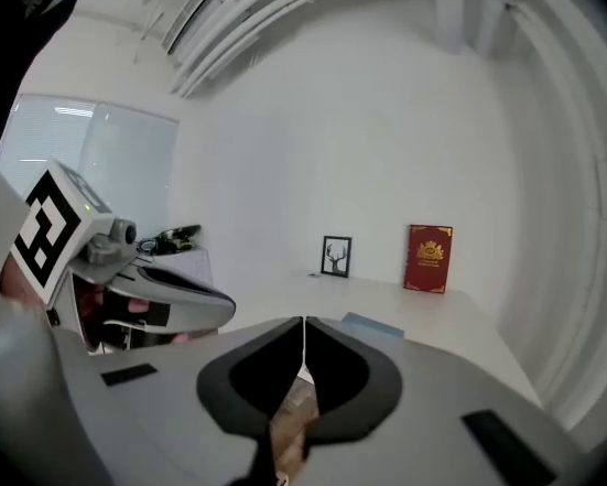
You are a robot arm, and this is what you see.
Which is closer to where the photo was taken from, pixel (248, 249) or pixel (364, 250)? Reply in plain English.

Pixel (364, 250) is the nearer one.

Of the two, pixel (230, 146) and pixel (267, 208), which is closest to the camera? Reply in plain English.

Pixel (267, 208), I think.

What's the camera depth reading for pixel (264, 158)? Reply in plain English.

Roughly 1.034 m from the viewpoint.

